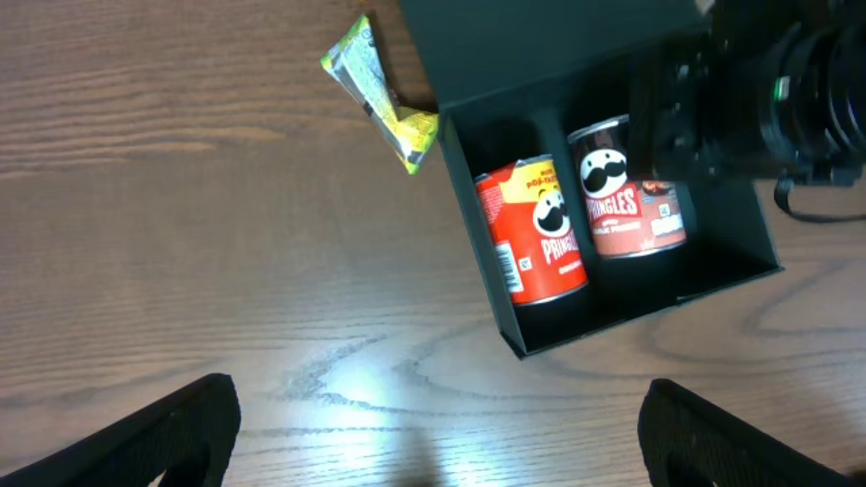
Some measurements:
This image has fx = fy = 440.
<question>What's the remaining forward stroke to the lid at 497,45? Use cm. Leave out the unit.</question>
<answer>27.6</answer>
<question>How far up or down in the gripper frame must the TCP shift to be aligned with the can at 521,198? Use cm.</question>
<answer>3.6 down</answer>
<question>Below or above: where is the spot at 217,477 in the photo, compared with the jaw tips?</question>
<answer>below</answer>
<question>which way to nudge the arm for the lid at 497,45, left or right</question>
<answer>right</answer>
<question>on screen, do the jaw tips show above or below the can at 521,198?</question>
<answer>below</answer>
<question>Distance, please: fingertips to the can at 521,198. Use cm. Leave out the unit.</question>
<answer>23.4</answer>
